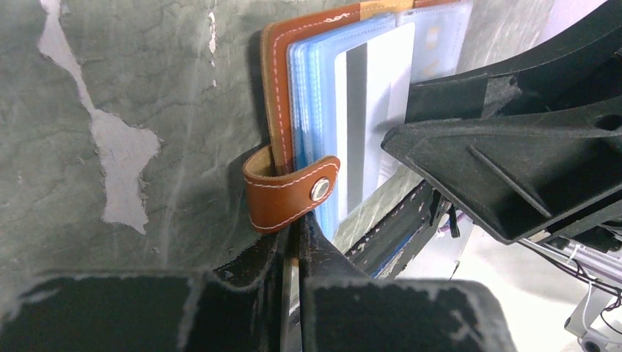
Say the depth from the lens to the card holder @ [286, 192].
Around 0.102 m

